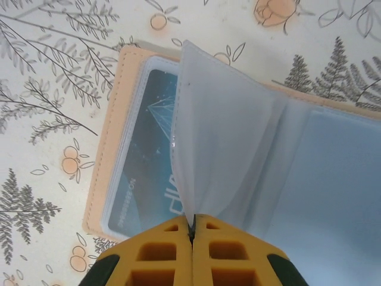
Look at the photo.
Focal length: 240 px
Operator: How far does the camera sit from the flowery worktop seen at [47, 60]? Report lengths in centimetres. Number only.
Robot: 13.3
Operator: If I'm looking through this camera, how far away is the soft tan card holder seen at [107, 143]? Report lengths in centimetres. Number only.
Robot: 13.1
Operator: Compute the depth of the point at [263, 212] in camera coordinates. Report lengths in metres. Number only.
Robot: 0.117
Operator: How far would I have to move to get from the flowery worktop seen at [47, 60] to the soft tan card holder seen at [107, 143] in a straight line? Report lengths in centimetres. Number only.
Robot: 5.9
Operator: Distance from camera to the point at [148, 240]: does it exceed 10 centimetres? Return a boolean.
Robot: false
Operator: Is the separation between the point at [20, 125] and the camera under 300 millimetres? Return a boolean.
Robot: true
